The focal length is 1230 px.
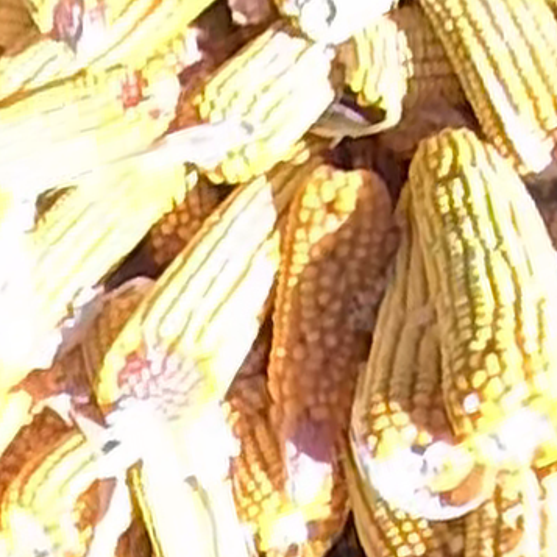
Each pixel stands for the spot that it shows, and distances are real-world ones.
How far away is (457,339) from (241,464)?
18.1 cm

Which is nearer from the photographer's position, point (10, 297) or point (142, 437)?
point (142, 437)

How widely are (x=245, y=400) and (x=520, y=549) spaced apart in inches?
7.07

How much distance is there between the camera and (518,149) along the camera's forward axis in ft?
1.902

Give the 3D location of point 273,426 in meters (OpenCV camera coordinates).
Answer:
(-0.002, 0.073, 0.606)

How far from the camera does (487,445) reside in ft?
1.570

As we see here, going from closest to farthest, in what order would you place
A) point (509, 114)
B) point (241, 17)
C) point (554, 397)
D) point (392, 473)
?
point (554, 397), point (392, 473), point (509, 114), point (241, 17)

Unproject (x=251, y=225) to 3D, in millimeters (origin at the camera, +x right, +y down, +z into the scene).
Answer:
(-13, -27, 622)

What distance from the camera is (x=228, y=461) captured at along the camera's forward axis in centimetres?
62.1

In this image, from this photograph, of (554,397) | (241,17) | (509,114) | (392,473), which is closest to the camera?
(554,397)

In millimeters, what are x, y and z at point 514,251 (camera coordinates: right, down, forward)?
(96, -11, 509)

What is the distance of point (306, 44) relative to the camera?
643mm

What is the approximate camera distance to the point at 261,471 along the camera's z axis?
2.006 feet

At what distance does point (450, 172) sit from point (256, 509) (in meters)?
0.193

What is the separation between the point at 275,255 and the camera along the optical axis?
612mm

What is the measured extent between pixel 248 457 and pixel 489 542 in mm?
148

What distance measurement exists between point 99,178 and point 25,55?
8.6 centimetres

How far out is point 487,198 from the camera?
538mm

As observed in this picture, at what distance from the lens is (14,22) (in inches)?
26.06

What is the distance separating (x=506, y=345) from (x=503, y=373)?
0.49 inches

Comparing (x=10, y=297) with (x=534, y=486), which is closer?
(x=534, y=486)

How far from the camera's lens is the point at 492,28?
1.906 feet

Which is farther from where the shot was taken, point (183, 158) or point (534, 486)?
point (183, 158)
